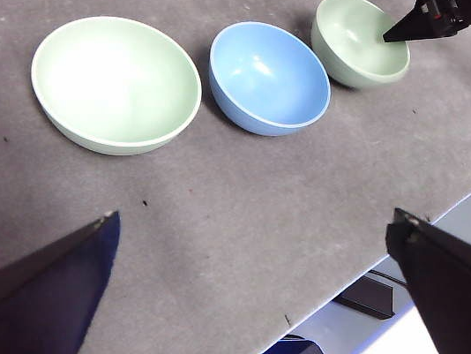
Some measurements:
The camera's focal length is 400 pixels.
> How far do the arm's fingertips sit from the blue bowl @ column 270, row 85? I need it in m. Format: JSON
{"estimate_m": 0.354}
